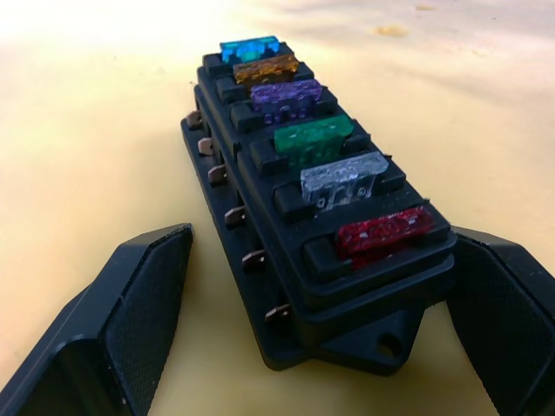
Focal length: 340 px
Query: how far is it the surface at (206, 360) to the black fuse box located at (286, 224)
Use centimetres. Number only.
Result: 4.0
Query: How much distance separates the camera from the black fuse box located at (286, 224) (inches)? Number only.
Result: 3.0
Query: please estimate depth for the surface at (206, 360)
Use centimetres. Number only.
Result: 8.4
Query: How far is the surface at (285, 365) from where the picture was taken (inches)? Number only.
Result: 3.1
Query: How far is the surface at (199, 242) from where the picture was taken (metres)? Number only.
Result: 0.106
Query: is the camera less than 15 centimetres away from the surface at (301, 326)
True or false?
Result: true
